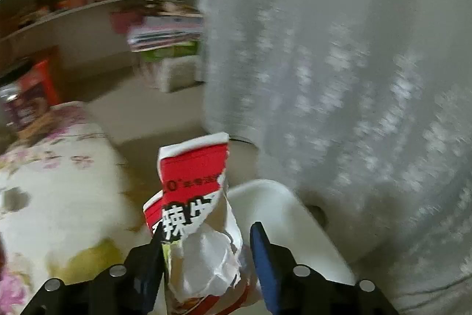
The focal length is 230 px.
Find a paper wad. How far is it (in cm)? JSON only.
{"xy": [206, 276], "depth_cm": 9.3}
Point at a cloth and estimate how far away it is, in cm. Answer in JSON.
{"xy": [357, 56], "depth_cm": 26.0}
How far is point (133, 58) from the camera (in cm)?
115.6
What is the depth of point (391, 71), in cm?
25.9
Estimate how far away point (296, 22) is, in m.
0.339
